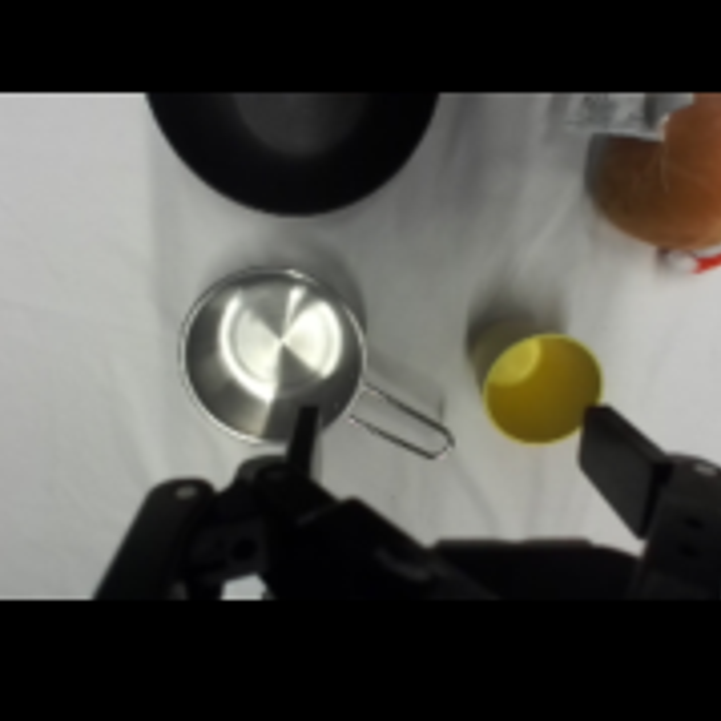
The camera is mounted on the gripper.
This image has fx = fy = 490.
[INFO] lens-to-metal bowl at <275, 352> distance: 40 cm
[INFO] lens-to-yellow cup at <541, 388> distance: 38 cm
[INFO] lens-to-spot at <686, 187> distance: 29 cm
[INFO] lens-to-black bowl at <292, 147> distance: 35 cm
[INFO] lens-to-spot at <561, 388> distance: 36 cm
